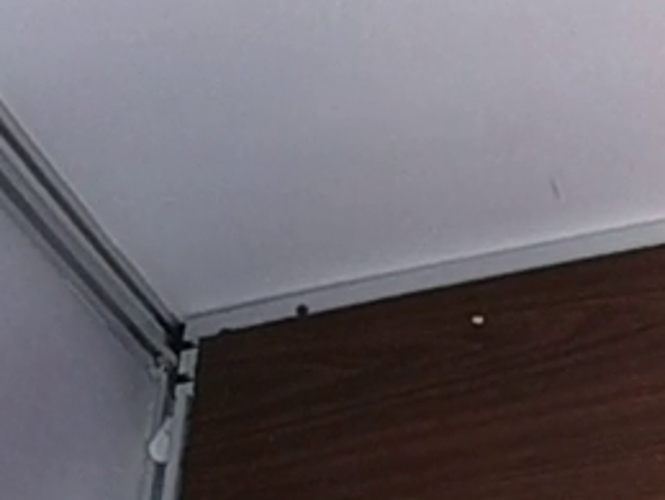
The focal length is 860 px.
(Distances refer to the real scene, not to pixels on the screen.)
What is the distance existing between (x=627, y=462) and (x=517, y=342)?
0.355 feet

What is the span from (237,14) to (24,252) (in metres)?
0.22

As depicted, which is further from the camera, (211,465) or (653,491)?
(211,465)

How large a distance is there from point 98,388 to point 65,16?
25.7cm

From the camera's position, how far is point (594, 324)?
504 mm

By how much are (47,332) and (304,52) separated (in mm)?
246

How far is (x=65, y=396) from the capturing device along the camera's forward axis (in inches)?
21.51

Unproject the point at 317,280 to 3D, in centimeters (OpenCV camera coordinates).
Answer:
(-1.1, 2.2, 61.6)

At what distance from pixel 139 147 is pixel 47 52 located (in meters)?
0.09

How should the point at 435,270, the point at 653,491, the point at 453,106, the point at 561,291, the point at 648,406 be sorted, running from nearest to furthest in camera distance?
the point at 653,491
the point at 648,406
the point at 453,106
the point at 561,291
the point at 435,270

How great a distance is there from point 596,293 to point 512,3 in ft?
0.62

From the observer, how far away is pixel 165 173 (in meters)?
0.55

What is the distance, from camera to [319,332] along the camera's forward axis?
583 millimetres

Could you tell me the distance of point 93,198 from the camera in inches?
22.38

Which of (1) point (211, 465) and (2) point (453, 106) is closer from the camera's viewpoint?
(2) point (453, 106)

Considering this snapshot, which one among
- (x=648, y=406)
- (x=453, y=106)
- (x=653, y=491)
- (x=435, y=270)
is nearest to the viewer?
(x=653, y=491)

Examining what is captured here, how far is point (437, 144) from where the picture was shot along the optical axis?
0.52 meters

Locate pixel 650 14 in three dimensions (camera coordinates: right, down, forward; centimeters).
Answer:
(16.9, -13.2, 43.8)

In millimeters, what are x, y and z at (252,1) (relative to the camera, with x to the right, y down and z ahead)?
(-44, -134, 453)

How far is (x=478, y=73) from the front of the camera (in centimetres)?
47.8

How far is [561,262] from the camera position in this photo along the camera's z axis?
1.786 ft

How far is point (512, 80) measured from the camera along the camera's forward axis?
0.48m

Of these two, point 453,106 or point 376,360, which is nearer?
point 453,106
